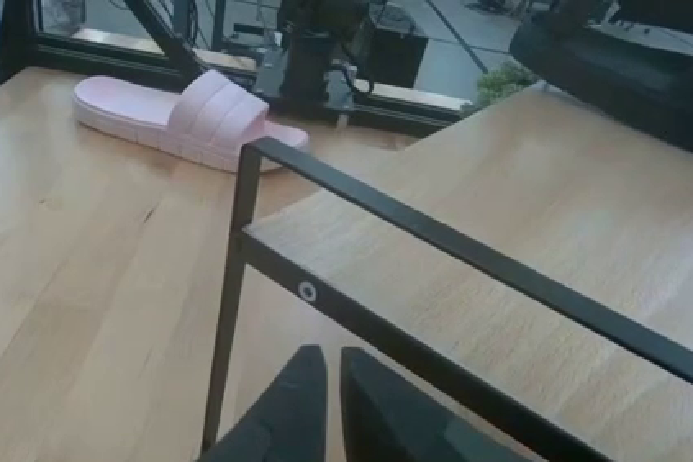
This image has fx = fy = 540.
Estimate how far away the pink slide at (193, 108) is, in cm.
55.9
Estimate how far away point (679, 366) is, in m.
0.117
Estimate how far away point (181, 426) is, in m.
0.296
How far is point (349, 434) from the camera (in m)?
0.096
